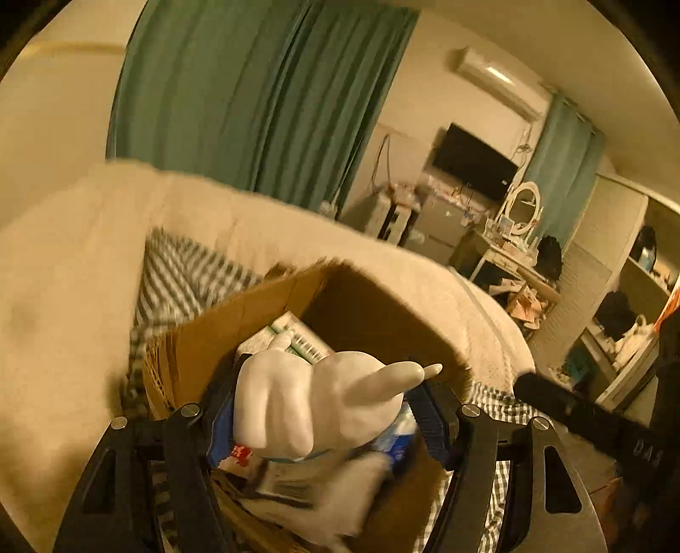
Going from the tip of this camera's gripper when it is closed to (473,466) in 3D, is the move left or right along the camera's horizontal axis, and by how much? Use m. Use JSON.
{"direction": "right", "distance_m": 0.037}

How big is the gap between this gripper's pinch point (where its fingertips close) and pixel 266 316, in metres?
0.150

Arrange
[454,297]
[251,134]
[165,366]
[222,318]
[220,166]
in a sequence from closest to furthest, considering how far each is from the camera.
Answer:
1. [165,366]
2. [222,318]
3. [454,297]
4. [220,166]
5. [251,134]

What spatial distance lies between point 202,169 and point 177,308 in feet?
4.728

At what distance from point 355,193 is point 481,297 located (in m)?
1.747

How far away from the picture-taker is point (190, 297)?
34.2 centimetres

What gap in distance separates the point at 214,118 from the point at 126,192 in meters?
1.108

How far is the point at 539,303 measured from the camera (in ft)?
4.708

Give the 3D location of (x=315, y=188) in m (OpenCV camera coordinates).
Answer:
(-0.122, -0.898, 2.178)

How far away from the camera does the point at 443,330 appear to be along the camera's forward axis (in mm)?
486

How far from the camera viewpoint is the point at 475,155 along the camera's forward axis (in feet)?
5.671

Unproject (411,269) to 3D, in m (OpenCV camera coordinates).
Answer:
(0.190, -0.051, 0.591)

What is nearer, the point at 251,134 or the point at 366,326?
the point at 366,326

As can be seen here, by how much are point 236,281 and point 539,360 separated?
2730mm

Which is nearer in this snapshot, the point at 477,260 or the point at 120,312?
the point at 120,312

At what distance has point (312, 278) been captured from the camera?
0.301 m

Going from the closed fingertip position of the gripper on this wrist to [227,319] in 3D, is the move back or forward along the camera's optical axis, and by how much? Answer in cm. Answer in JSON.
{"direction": "forward", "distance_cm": 7.8}

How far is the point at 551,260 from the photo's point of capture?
5.899ft

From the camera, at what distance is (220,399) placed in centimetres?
7.9

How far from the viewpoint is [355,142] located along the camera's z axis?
6.358 feet

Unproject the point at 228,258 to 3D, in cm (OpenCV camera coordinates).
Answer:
(-17.8, -5.7, 43.1)

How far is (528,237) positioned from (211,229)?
2585 mm

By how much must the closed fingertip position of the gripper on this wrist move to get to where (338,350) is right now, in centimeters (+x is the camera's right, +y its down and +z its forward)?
(1.2, 5.2, 24.3)

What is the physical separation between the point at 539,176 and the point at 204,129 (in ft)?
8.833

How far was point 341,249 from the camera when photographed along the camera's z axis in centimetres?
55.4

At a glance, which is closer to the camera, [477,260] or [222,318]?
[222,318]

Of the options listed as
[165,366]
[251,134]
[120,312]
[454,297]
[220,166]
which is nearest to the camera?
[165,366]
